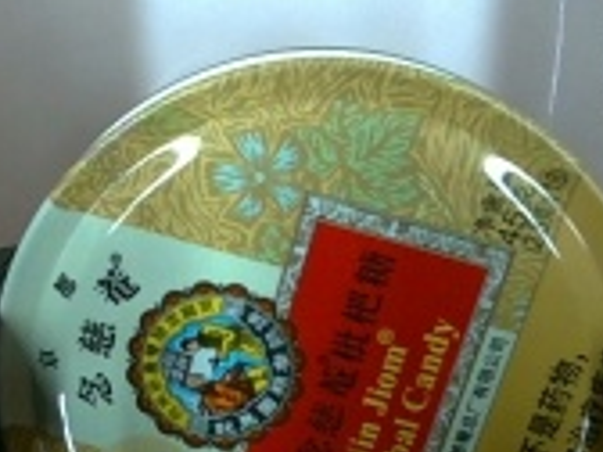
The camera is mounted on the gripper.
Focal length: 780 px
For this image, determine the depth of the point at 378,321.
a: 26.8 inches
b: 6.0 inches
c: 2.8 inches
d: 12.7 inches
c: 2.8 inches
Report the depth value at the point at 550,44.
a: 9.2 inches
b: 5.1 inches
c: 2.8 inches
b: 5.1 inches
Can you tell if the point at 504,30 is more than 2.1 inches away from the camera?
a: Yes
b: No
a: Yes
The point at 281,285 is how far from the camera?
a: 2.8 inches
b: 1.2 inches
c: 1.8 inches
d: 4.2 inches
a: 2.8 inches
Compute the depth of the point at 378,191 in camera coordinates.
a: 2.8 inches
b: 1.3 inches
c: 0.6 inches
a: 2.8 inches
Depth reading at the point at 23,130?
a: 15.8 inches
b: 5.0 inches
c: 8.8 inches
b: 5.0 inches
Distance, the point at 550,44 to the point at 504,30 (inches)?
0.3 inches
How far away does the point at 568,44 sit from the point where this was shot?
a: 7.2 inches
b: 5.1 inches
b: 5.1 inches
